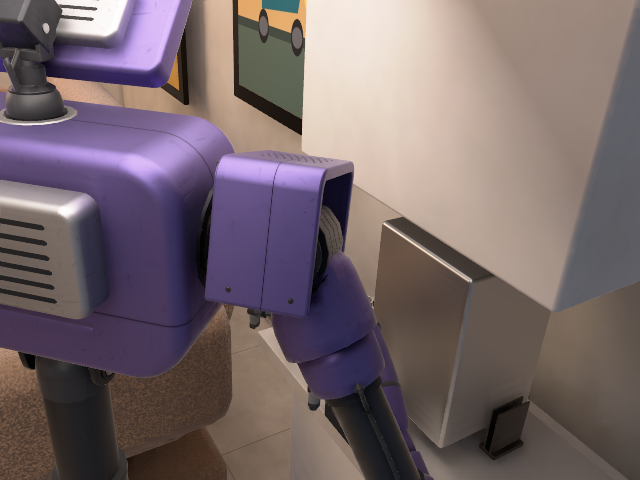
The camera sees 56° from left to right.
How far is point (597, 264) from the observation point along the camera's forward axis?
3.232 ft

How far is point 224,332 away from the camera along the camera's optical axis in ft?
6.095

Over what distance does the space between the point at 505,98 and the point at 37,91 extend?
2.271ft

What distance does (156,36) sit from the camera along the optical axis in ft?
2.561

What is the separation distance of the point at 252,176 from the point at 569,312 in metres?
1.281

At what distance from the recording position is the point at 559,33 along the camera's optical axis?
2.864ft

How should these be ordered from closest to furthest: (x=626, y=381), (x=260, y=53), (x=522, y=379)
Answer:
(x=522, y=379) < (x=626, y=381) < (x=260, y=53)

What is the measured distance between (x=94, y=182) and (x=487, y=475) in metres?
1.116

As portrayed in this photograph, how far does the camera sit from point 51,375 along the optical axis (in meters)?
0.927

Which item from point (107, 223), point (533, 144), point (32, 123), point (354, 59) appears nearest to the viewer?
point (107, 223)

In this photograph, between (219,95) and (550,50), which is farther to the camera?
(219,95)

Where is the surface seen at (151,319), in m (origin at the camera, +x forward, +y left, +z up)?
(0.765, 0.212, -0.100)

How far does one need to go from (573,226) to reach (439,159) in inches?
12.13

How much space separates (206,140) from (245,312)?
9.020 ft

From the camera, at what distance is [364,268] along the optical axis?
100.86 inches

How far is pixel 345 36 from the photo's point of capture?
1.333 meters

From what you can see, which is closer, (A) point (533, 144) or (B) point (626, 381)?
(A) point (533, 144)

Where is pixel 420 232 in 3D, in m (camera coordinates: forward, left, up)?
(1.345, -0.222, 0.017)

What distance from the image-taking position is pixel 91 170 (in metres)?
0.693

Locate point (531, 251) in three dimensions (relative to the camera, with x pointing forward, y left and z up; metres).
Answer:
(0.999, -0.348, -0.019)

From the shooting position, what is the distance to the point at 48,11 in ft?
2.472

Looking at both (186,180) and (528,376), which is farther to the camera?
(528,376)

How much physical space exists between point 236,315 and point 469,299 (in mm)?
2404
